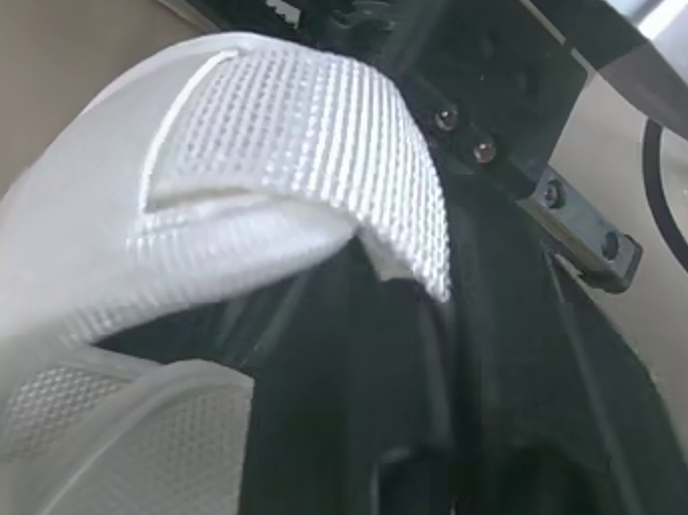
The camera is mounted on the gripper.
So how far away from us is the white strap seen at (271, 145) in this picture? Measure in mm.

Roughly 69 mm.

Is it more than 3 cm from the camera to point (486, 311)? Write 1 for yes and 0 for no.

1

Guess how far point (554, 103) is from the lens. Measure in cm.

Roughly 14.6 cm.

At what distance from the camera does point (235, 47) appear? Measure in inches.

Roughly 3.1 in.

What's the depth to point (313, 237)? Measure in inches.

Roughly 2.7 in.

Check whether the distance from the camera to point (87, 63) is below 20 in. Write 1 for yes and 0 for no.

1

